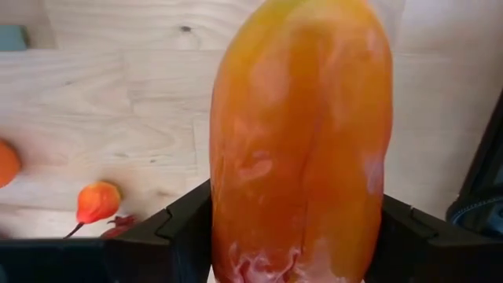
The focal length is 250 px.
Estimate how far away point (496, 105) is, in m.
0.15
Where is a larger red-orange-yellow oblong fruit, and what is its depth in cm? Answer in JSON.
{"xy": [302, 134], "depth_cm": 6.2}
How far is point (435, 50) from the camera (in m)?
0.15
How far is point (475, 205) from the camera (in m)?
0.17
